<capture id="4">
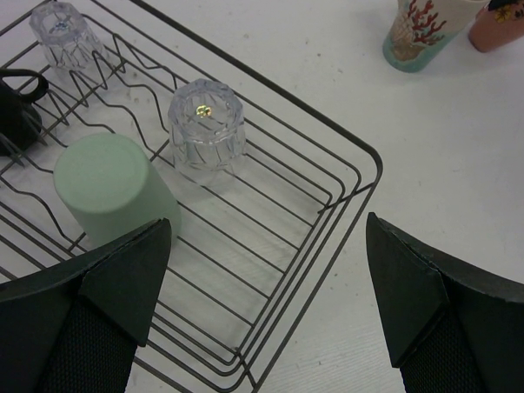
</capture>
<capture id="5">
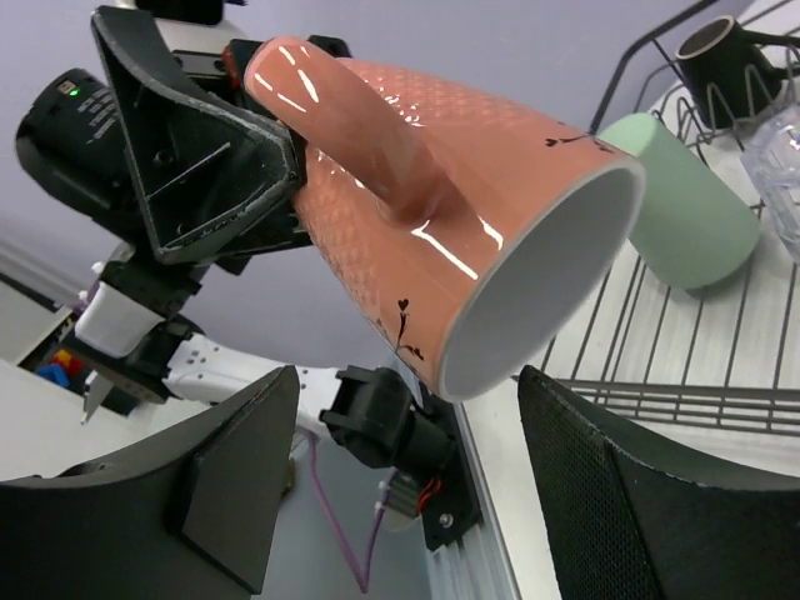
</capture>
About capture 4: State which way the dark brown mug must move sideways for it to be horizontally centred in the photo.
right
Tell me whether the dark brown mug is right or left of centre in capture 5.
right
